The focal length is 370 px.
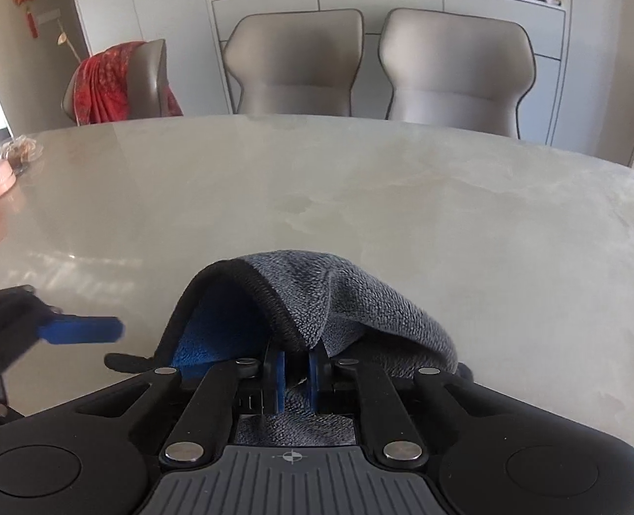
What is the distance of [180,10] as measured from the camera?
114.5cm

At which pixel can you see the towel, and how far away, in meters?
[341, 298], 0.141 meters

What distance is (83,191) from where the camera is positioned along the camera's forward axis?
0.493 m

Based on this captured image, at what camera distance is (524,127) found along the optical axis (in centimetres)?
109.7

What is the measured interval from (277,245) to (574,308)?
0.291m

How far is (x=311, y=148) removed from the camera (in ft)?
1.650

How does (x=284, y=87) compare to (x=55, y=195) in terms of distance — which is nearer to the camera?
(x=55, y=195)

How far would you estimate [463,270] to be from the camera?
319 mm

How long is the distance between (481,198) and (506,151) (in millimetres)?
142

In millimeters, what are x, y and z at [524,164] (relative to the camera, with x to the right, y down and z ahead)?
(290, -129, 445)

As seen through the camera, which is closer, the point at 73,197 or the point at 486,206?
the point at 486,206

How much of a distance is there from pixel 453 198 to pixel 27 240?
0.579m

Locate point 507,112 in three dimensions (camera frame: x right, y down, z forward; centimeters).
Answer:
(55.3, -41.4, 90.1)

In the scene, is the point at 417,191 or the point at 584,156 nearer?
the point at 417,191

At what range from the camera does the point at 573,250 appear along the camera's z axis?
1.057 feet

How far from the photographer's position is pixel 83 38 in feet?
4.254

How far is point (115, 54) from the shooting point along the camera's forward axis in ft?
3.111

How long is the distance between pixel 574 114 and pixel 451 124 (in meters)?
0.520

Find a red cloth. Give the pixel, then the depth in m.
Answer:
(115,81), 0.980 m
